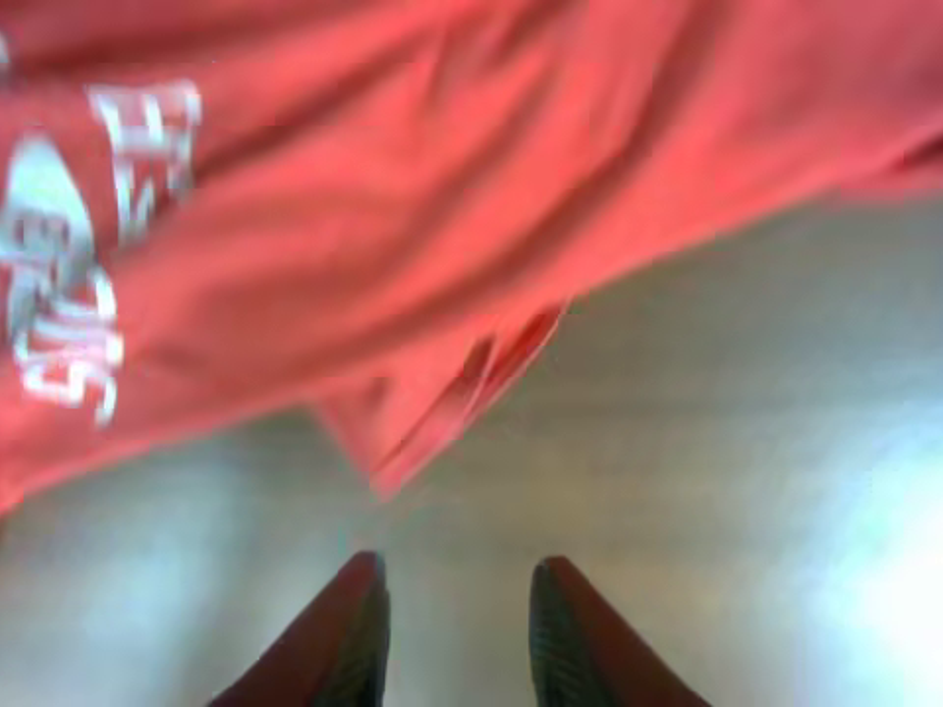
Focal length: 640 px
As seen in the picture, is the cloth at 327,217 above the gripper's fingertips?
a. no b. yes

b.

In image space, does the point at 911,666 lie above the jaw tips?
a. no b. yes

a.

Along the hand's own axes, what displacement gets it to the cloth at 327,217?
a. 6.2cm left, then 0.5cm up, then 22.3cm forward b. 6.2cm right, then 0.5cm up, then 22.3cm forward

a.

